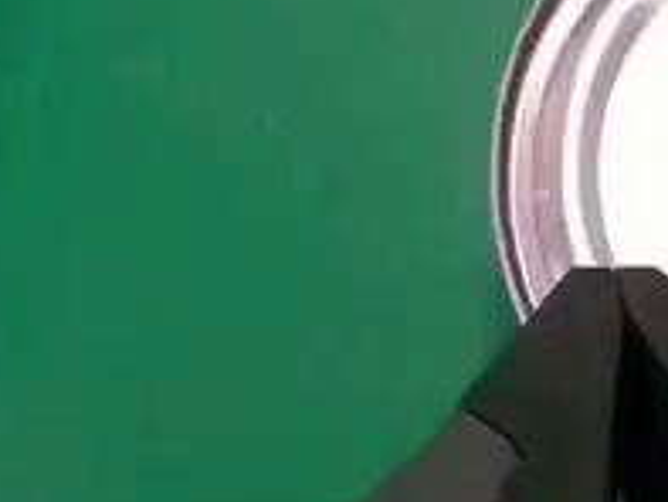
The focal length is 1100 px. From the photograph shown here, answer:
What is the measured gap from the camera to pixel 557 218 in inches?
5.32

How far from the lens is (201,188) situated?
0.491ft

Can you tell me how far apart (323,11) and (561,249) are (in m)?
0.048

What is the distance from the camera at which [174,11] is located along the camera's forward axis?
6.22 inches

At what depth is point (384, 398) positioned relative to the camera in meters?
0.136

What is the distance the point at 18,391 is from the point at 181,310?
0.073 feet

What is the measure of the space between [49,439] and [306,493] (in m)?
0.033

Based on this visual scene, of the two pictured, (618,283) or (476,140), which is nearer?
(618,283)

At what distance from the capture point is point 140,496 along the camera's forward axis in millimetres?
140

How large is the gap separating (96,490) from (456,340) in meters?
0.046

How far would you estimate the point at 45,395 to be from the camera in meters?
0.147

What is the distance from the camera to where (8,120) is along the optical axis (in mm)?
159

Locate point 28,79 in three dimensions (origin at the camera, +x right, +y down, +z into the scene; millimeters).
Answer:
(-42, -24, 160)

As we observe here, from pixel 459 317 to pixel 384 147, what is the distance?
2.5 centimetres

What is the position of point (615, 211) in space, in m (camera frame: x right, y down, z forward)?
(0.035, -0.005, 0.133)

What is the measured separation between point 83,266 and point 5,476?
27mm

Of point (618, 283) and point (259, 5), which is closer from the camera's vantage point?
point (618, 283)

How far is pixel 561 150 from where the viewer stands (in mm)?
137

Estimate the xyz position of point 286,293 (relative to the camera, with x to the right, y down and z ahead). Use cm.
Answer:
(-0.5, 0.5, 14.3)

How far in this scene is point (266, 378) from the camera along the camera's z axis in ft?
0.461
